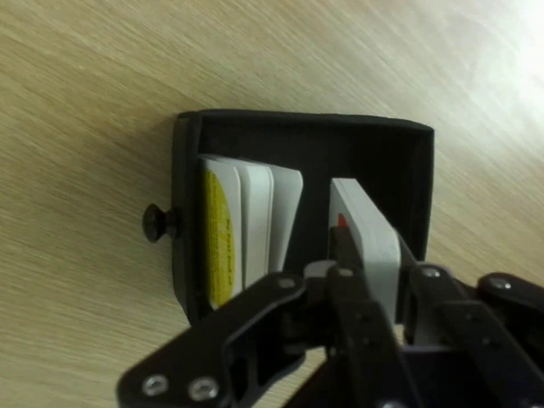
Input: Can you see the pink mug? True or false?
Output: False.
Input: Locate a knob and estimate the distance from the camera (mm).
Output: [156, 222], 247mm
Input: Where in the image do you see a white book, and how far from the camera (in mm)?
Output: [252, 221], 204mm
